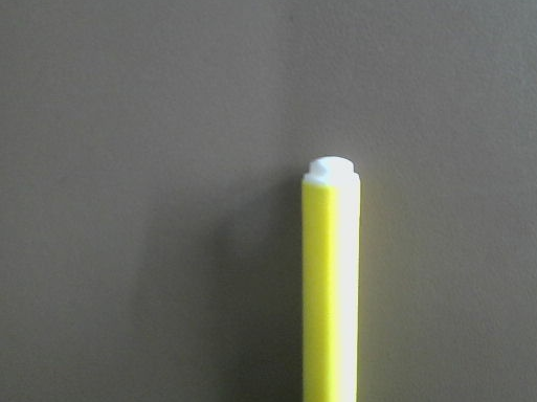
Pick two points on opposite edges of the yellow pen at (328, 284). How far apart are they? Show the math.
True size ≈ 1.5 cm
Opposite edges: (303, 284), (357, 284)
Apparent size = 357 - 303 = 54 px
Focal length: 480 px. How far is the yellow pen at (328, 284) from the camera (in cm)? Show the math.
Depth = focal length · true size / apparent size = 480 · 1.5 / 54 = 13.3 cm
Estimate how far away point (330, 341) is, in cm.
13.5
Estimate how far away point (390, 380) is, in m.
0.149
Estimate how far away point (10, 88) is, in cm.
13.8
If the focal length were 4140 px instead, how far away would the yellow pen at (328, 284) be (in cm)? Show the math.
Depth = focal length · true size / apparent size = 4140 · 1.5 / 54 = 115.0 cm
